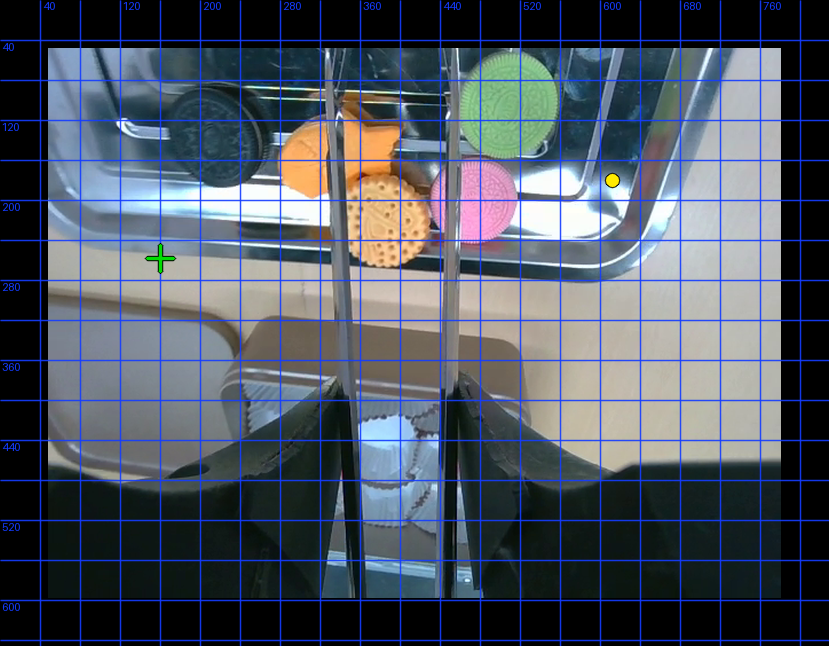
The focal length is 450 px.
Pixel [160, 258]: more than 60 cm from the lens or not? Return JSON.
{"answer": false}

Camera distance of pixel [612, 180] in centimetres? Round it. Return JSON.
{"answer_cm": 23}

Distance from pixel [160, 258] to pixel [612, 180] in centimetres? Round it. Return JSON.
{"answer_cm": 26}

